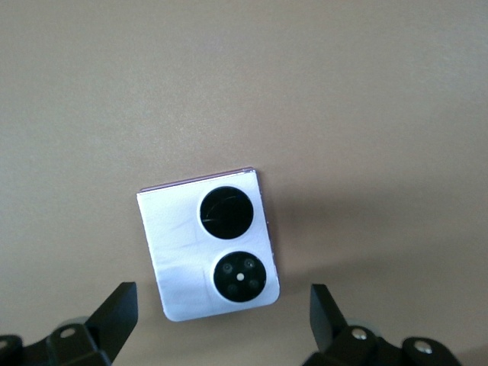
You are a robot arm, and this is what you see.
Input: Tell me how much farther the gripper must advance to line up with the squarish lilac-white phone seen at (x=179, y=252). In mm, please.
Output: 18 mm.
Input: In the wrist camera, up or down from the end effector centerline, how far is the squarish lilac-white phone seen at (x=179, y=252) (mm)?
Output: Up 17 mm.
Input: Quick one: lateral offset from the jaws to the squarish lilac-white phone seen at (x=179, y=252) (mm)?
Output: Left 29 mm.
